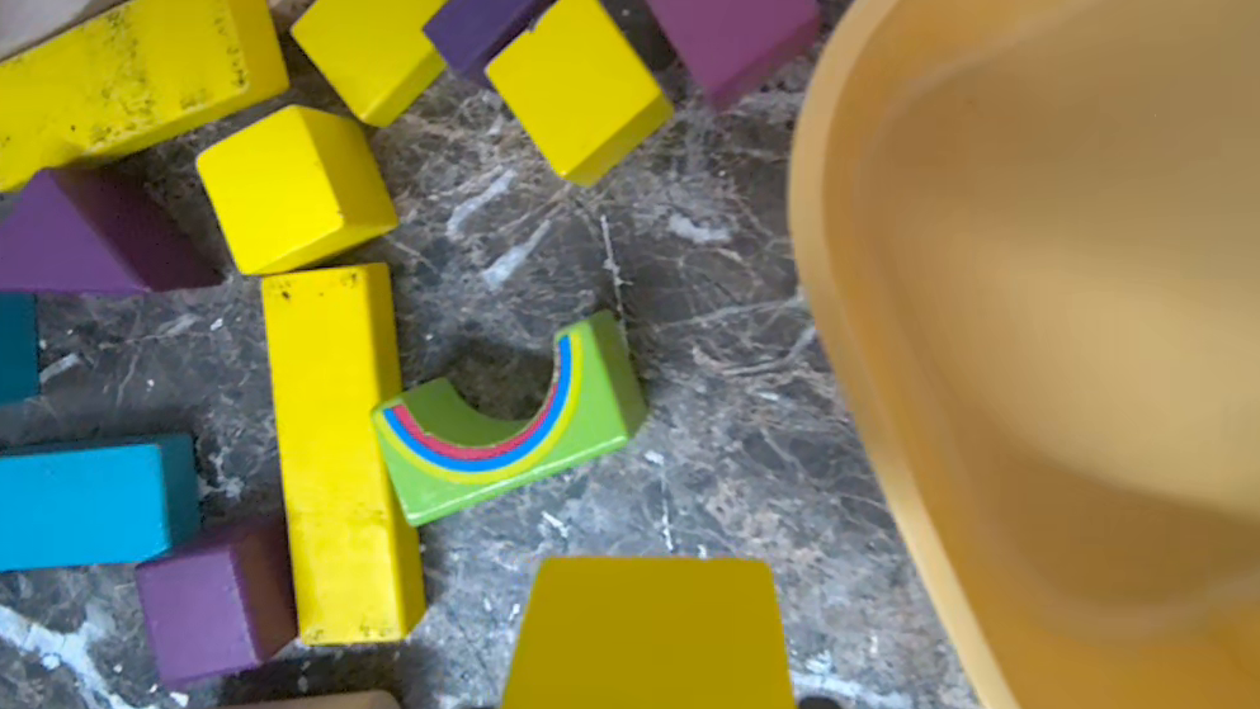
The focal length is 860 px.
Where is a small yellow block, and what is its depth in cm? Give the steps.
Pixel: (589, 102)
Opposite edges: (524, 129), (633, 50)
Span in pixels = √((633 - 524)² + (129 - 50)²) = 135 px
Actual span ≈ 3.0 cm
Distance from the camera = focal length · actual span / span in pixels = 860 · 3.0 / 135 = 19.1 cm
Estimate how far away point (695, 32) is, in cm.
18.7
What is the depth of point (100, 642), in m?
0.248
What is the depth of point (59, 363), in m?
0.247
